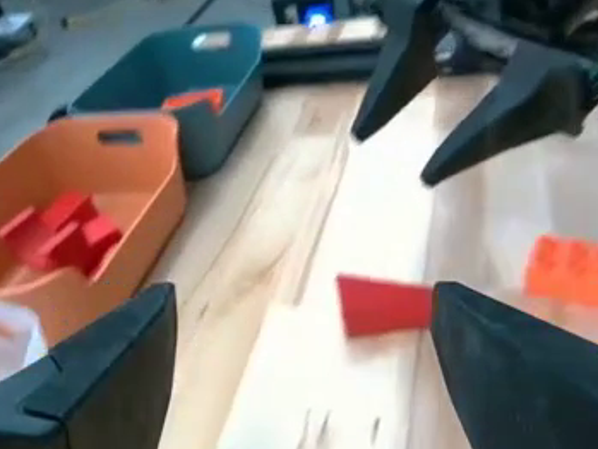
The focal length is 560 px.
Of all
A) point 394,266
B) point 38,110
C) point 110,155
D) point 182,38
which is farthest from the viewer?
point 38,110

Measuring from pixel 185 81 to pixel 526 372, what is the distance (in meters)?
0.634

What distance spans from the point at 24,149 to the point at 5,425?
1.522 ft

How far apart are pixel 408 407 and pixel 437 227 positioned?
0.145 m

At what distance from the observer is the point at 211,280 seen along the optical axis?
40.1 centimetres

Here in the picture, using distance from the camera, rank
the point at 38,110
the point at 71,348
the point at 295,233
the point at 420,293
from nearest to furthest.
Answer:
the point at 71,348, the point at 420,293, the point at 295,233, the point at 38,110

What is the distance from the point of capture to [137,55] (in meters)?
0.625

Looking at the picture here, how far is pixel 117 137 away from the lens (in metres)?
0.474

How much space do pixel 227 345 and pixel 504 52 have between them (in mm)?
230

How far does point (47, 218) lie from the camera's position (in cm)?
44.7

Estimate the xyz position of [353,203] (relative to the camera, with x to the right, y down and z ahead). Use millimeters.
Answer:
(42, -17, 440)

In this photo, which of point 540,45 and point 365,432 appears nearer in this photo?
point 540,45

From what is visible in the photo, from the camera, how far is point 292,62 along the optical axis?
0.634m

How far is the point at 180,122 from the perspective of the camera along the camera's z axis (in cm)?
46.4

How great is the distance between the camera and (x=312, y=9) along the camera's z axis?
2.200m

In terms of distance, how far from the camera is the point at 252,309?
37.2cm

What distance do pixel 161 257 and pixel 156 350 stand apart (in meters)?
0.353

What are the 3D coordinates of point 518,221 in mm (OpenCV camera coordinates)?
(149, -2, 393)

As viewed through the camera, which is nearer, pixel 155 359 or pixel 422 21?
pixel 155 359

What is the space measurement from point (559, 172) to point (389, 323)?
0.629ft

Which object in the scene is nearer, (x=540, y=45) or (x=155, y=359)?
(x=155, y=359)

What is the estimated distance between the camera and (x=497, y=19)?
278 mm

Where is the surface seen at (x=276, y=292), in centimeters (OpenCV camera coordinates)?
(-1.6, 4.6, 38.1)
